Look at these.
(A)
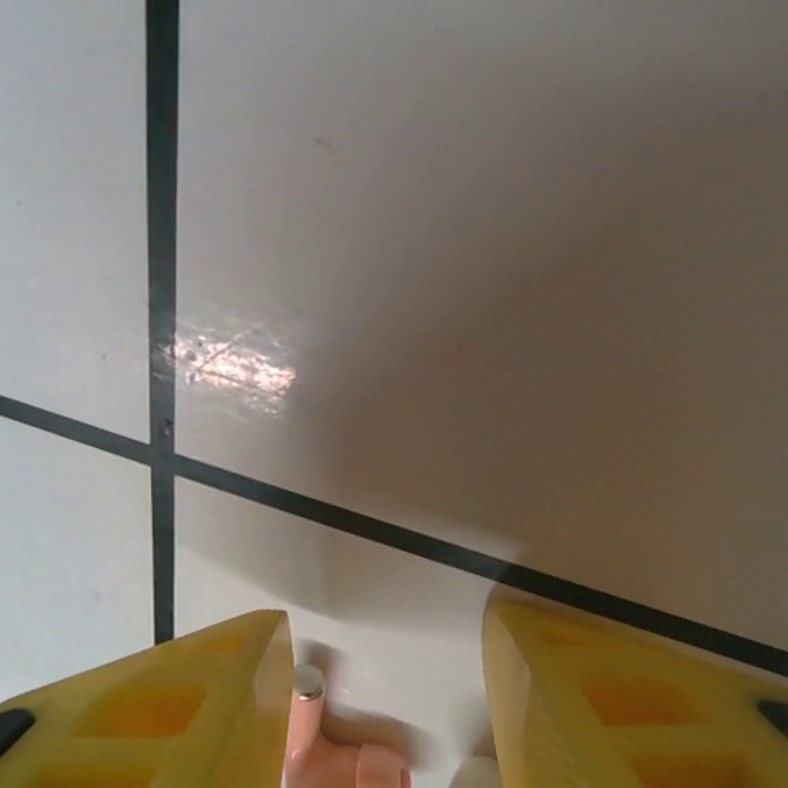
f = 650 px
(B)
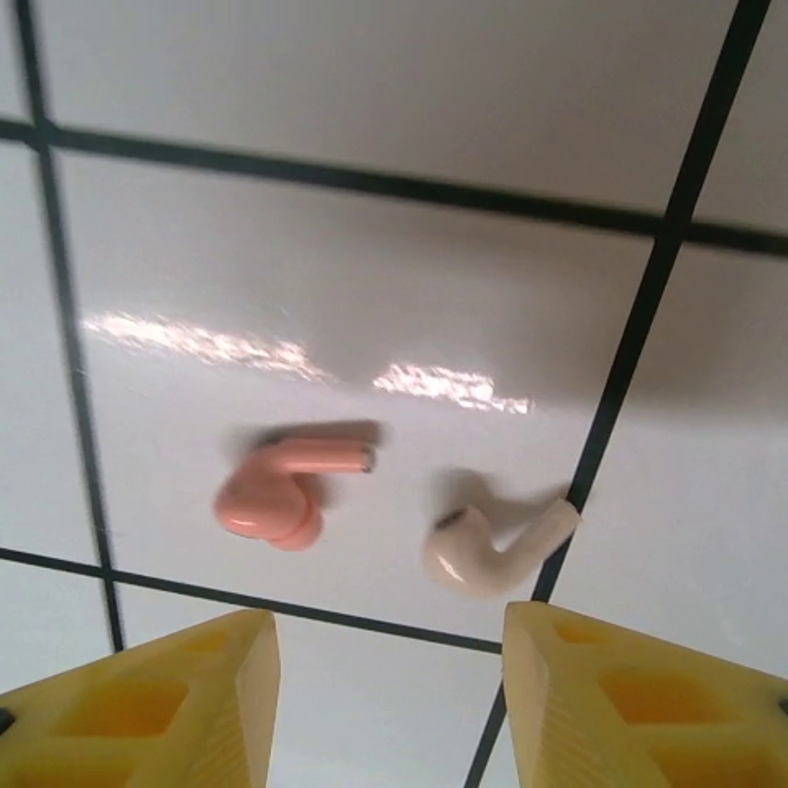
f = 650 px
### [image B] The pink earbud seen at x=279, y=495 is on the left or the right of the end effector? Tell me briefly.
Left for the pink earbud seen at x=279, y=495.

